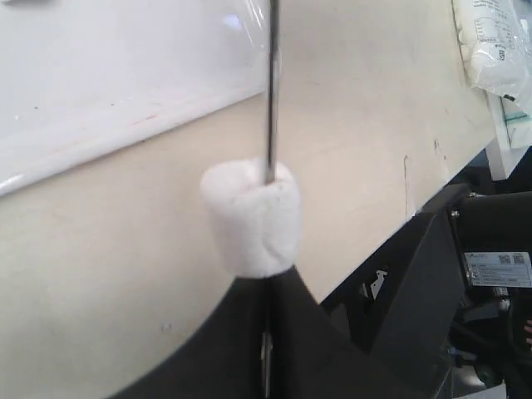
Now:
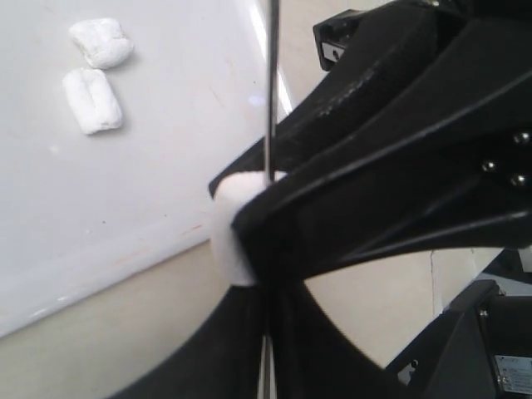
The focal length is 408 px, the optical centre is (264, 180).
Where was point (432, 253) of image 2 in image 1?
[406, 157]
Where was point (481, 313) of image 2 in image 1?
[453, 214]
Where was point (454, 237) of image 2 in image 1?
moved
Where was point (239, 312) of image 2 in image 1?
on the gripper
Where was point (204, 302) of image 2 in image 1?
[166, 198]
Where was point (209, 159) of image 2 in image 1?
[159, 41]
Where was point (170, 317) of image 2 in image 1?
[127, 212]
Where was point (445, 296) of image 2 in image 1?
[417, 199]
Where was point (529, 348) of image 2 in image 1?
[498, 244]
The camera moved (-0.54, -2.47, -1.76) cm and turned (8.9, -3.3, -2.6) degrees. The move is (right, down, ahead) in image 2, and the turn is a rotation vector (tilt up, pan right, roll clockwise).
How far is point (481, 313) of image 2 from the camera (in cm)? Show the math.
Same point in image 1: (453, 214)
Lens distortion: small
Without the rotation = (453, 214) rotated by (-8.9, 3.3, 2.6) degrees = (485, 291)
Parallax in y = 291 − 313 = -22 px
Pixels from centre = 291 − 180 = 111 px
Depth = (focal length × move down − pixels from centre × move ahead) ÷ parallax = (408 × (-2.47) − 111 × (-1.76)) ÷ (-22) = (-1007.76 − (-195.36)) ÷ (-22) = -812.4 ÷ (-22) = 36.9 cm
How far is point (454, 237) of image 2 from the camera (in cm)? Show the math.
Same point in image 1: it moved, so can't triangulate
Depth ≈ 7.9 cm
